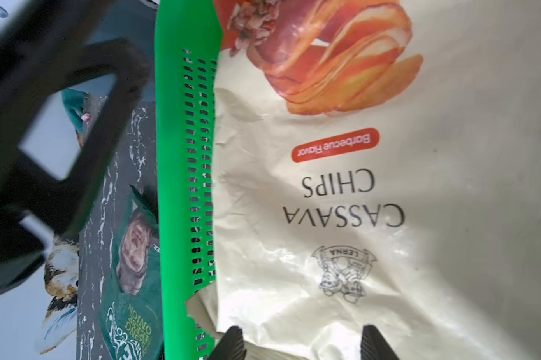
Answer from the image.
[request] How far sideways must you move the gripper to be aligned with the dark green bag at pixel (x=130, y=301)?
[reply] Something like 247 mm to the left.
[request] what's the forward distance to the dark green bag from the fingertips along the gripper's axis
[reply] About 201 mm, forward only.
